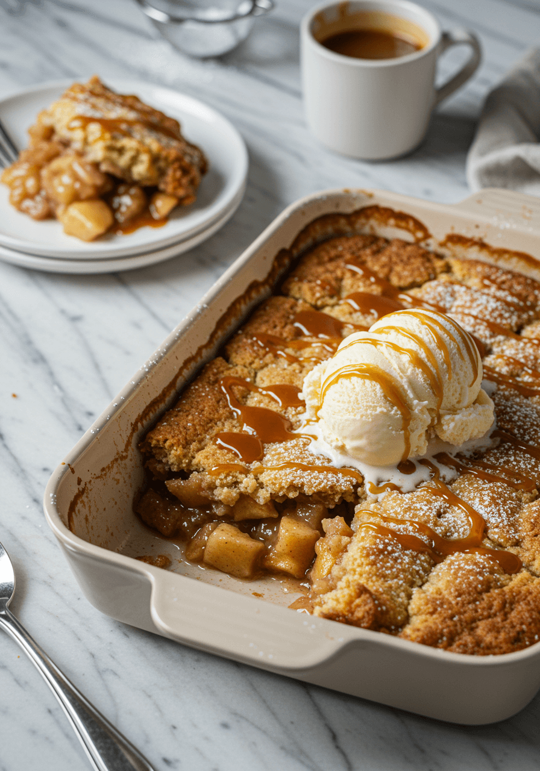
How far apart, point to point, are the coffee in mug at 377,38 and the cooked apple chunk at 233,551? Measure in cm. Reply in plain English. Between the coffee in mug at 377,38 and the cooked apple chunk at 233,551, the distance is 34.1 centimeters.
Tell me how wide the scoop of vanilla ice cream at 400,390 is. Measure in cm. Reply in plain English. The real-world width of the scoop of vanilla ice cream at 400,390 is close to 7.1 centimeters.
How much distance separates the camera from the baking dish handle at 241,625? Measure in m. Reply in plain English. The baking dish handle at 241,625 sits 0.373 meters from the camera.
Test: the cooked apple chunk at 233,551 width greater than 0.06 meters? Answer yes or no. No
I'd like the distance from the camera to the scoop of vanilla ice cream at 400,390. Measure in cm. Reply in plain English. The scoop of vanilla ice cream at 400,390 is at a depth of 43.3 centimeters.
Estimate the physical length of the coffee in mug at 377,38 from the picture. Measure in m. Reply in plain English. Tip to tip, the coffee in mug at 377,38 measures about 0.062 meters.
